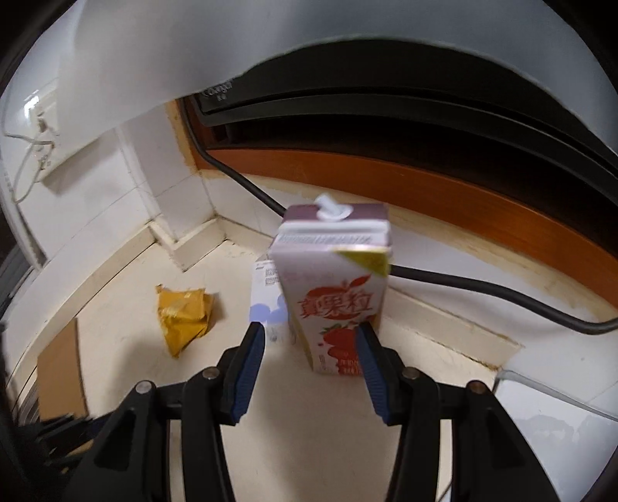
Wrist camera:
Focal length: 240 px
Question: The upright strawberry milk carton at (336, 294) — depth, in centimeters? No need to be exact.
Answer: It's 11 centimeters away.

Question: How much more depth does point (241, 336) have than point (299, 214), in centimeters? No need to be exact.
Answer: 12 centimeters farther.

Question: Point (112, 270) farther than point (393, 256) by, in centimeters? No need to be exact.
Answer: Roughly 18 centimeters.

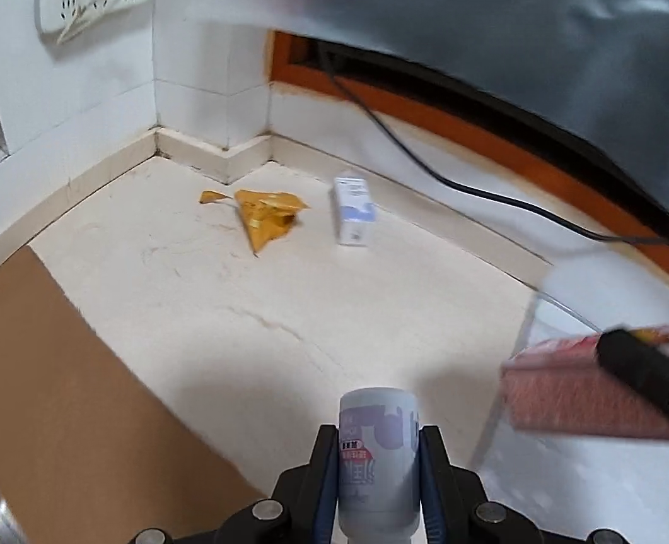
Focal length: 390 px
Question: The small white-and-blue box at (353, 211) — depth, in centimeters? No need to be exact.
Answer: It's 42 centimeters away.

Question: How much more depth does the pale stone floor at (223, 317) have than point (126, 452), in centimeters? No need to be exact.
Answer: 10 centimeters farther.

